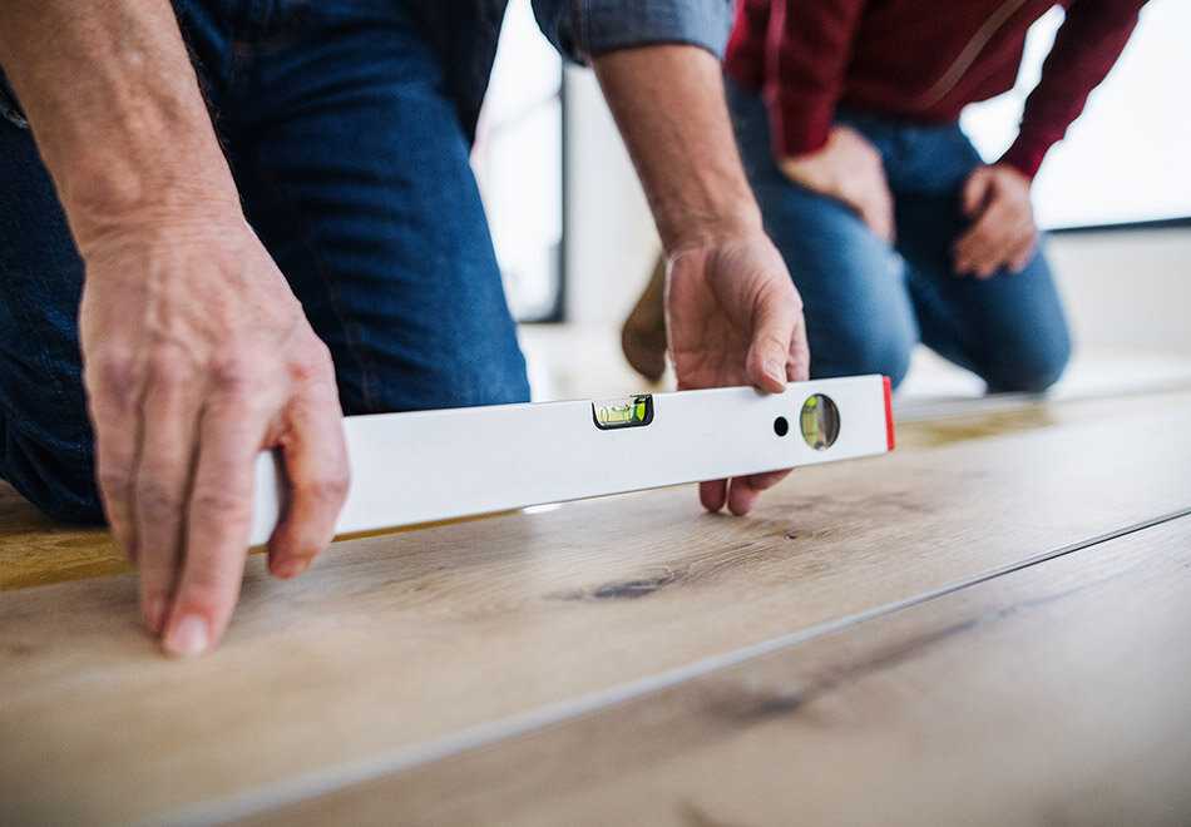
Please work out how wide the spirit level located at x=583, y=451 is. [metres] 0.05m
If you measured the spirit level located at x=583, y=451 with a tape, what would you get along its longest side, in metres? 0.36m
